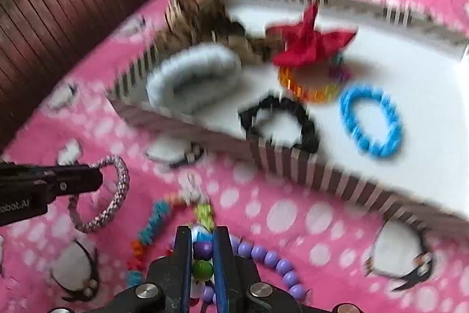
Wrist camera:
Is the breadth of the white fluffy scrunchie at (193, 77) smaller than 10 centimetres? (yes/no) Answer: yes
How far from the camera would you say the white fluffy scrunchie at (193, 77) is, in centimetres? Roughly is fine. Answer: ~23 centimetres
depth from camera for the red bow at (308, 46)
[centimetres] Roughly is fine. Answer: ~22 centimetres
